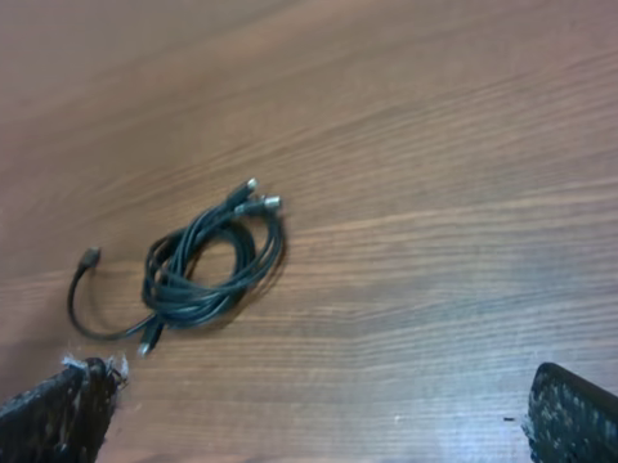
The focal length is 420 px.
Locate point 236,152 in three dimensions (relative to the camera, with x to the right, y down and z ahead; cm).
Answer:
(-7.4, -8.2, 43.4)

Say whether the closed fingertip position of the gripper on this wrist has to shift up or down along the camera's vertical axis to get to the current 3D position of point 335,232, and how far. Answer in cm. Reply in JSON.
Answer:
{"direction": "up", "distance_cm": 3.4}

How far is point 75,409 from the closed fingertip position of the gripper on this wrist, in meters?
0.05

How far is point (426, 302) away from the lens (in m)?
0.27

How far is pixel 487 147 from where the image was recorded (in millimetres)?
313

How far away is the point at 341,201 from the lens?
13.46 inches

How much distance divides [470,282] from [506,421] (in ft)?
0.27

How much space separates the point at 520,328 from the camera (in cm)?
23.7

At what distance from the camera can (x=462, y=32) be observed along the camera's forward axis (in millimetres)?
392

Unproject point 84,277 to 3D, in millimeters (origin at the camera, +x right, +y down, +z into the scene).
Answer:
(-224, 46, 426)

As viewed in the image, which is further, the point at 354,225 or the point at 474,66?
the point at 474,66

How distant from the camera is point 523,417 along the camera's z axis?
0.21 meters

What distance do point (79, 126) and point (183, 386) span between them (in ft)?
1.55

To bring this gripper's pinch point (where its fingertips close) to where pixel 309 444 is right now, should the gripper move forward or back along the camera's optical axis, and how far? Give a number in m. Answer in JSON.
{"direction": "forward", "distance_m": 0.158}

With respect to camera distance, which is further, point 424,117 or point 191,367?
point 424,117

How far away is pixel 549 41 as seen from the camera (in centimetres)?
34.2

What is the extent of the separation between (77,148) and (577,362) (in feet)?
2.02

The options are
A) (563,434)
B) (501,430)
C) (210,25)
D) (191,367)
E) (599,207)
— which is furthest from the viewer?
(210,25)

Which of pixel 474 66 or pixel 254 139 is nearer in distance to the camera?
pixel 474 66

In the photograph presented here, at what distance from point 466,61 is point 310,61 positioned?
17.6 centimetres

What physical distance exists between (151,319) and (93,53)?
0.51 metres

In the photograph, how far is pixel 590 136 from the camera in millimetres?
282

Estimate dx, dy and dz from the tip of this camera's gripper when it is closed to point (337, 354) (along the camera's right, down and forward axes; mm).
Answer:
(15, 47, 181)

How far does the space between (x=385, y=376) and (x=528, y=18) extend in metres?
0.34

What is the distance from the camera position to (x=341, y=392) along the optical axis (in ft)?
0.86

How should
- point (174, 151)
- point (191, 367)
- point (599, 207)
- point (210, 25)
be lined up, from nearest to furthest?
point (599, 207)
point (191, 367)
point (174, 151)
point (210, 25)

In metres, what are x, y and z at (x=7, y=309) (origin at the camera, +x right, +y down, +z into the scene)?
(-0.317, 0.082, 0.450)
